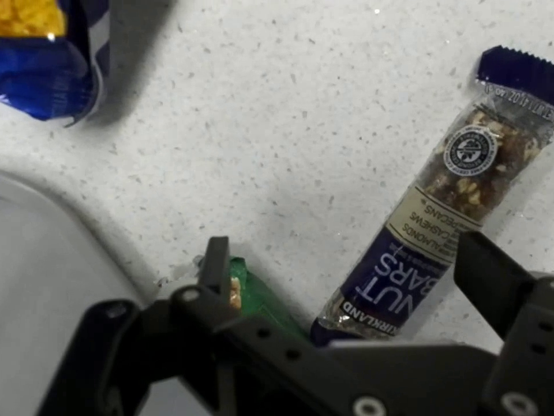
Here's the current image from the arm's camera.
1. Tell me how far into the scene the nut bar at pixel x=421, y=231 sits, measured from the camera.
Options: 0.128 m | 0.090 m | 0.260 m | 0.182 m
0.182 m
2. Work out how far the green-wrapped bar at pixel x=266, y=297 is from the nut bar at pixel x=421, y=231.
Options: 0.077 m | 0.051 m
0.077 m
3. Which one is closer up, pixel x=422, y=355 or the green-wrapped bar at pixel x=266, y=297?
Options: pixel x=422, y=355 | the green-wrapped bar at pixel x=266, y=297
pixel x=422, y=355
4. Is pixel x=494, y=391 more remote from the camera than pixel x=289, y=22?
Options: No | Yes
No
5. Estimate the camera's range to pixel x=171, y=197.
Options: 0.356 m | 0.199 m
0.199 m
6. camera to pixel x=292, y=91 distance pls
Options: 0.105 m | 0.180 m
0.180 m
